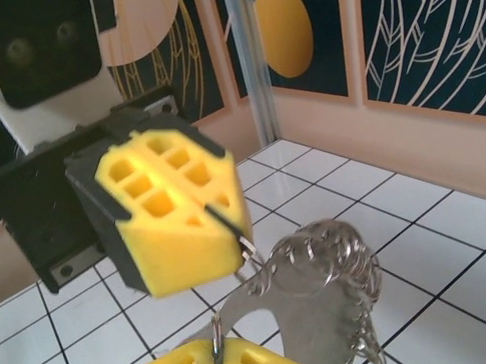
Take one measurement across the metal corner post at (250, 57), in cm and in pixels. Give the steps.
Actual size ≈ 5.3 cm
Endpoints: (239, 60), (264, 54)
Size in pixels = √((264 − 239)² + (60 − 54)²) = 26 px
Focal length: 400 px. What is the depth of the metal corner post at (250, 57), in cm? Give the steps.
Distance from the camera = focal length × actual size / size in pixels = 400 × 5.3 / 26 = 81.5 cm
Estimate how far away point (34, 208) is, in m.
0.16
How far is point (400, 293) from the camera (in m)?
0.48
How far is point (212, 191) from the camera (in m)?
0.13
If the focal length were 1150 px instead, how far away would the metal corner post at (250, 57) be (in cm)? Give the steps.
Distance from the camera = focal length × actual size / size in pixels = 1150 × 5.3 / 26 = 234.4 cm
